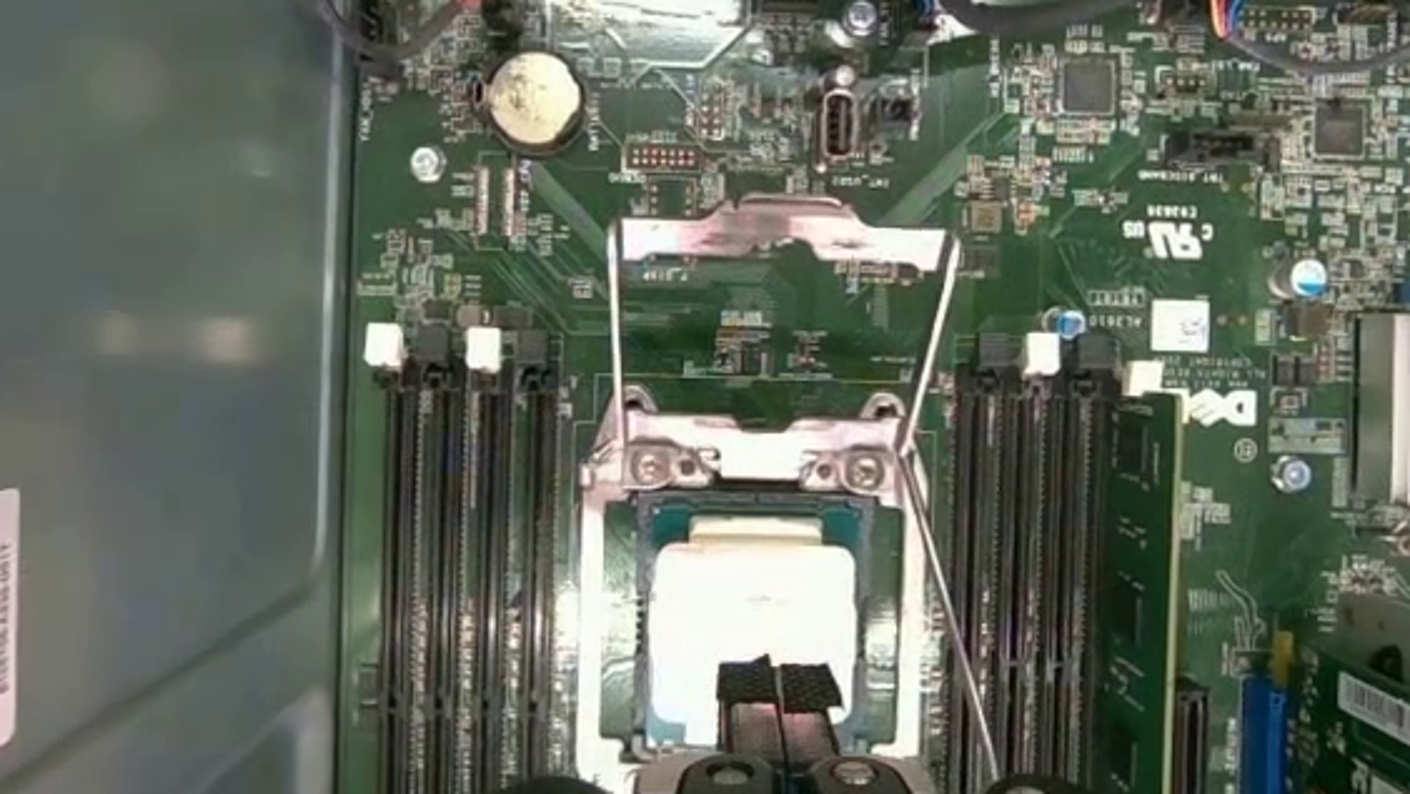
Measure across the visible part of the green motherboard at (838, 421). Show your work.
Real size ~ 22.7 cm
Endpoints: (349, 412), (1353, 432)
Size in the image = sqrt((1353 - 349)**2 + (432 - 412)**2) = 1004 px
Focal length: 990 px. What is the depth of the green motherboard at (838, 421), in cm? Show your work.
Depth = focal length * real size / size in the image = 990 * 22.7 / 1004 = 22.4 cm
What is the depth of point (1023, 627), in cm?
22.0
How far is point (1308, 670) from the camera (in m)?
0.20
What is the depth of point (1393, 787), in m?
0.18
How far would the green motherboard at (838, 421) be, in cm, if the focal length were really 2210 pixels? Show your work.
Depth = focal length * real size / size in the image = 2210 * 22.7 / 1004 = 50.0 cm
